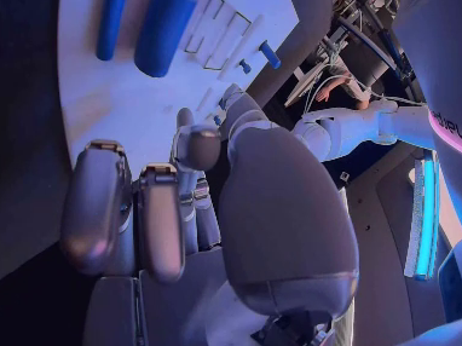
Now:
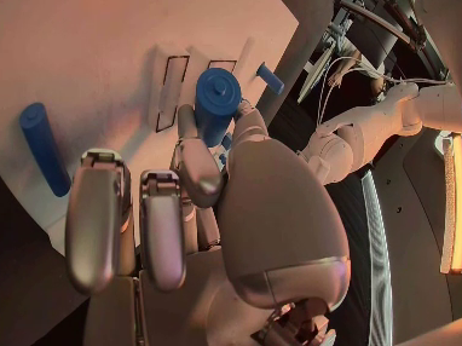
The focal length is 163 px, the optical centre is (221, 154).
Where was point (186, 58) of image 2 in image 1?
[222, 2]
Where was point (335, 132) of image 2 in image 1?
[318, 121]
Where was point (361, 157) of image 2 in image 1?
[337, 149]
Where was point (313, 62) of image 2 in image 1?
[305, 71]
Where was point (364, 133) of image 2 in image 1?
[343, 129]
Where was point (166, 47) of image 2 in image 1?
out of view
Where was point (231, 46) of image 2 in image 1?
[247, 14]
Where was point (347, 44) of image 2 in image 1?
[340, 63]
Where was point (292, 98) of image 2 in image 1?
[279, 101]
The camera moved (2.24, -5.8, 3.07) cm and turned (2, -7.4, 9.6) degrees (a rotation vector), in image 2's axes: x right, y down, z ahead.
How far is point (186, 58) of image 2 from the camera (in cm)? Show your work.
In image 1: (222, 2)
Lens distortion: too large to triangulate
Depth: about 10.2 cm
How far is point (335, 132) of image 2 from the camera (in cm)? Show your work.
In image 1: (318, 121)
Lens distortion: too large to triangulate
Depth: about 31.3 cm
